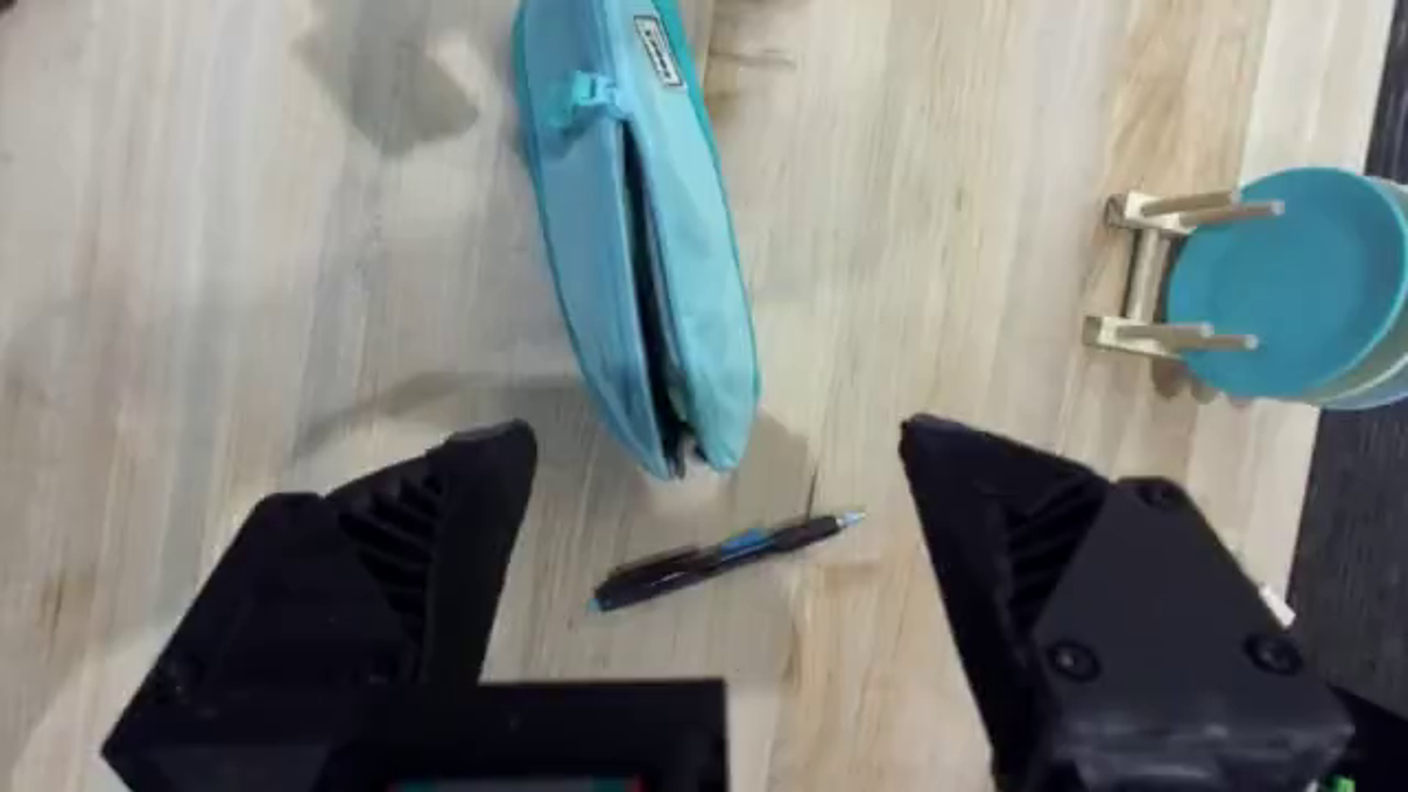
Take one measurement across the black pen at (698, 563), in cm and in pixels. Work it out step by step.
Actual size ≈ 14.4 cm
Opposite edges: (594, 595), (861, 514)
Size in the image = √((861 − 594)² + (595 − 514)²) = 279 px
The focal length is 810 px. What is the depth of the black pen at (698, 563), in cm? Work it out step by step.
Depth = focal length × actual size / size in the image = 810 × 14.4 / 279 = 41.8 cm
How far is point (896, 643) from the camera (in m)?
0.437
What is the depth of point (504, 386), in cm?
38.4
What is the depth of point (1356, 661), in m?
1.619
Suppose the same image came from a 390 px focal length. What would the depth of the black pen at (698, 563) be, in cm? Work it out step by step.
Depth = focal length × actual size / size in the image = 390 × 14.4 / 279 = 20.1 cm
